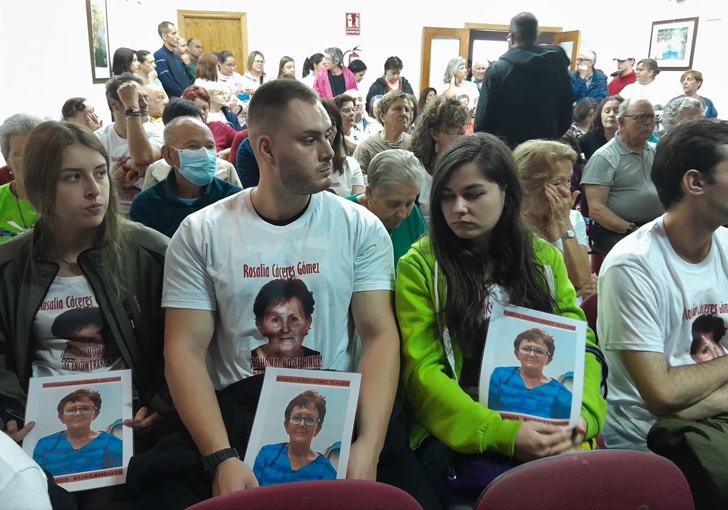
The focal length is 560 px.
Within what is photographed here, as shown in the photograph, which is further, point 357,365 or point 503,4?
point 503,4

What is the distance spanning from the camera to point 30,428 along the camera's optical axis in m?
1.45

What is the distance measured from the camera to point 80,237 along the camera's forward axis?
5.63ft

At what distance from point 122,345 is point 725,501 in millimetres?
1673

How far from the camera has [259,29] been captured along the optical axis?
1006 cm

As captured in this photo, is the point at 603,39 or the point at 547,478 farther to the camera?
the point at 603,39

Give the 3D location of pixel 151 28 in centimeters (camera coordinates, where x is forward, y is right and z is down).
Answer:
(881, -335, -357)

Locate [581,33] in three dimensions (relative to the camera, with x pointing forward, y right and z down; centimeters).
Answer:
(1105, 431, -438)

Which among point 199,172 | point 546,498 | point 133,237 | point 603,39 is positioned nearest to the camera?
point 546,498

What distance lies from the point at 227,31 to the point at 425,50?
12.3 feet

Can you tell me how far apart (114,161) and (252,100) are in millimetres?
2115

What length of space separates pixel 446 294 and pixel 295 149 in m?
0.61

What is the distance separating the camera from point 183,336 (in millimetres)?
1543

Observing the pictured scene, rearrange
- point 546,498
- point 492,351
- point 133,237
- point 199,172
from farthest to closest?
point 199,172, point 133,237, point 492,351, point 546,498

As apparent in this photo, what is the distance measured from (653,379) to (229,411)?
3.87 feet

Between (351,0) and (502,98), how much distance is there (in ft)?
24.0

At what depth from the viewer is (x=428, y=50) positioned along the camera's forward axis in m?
10.8

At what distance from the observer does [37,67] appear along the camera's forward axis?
4.57m

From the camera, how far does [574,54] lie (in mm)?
11141

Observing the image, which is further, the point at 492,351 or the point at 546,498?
the point at 492,351

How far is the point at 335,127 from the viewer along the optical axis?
3.20 m

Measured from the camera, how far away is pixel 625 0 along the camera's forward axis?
32.8 ft

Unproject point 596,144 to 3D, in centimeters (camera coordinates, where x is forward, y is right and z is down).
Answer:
(483, 202, -96)
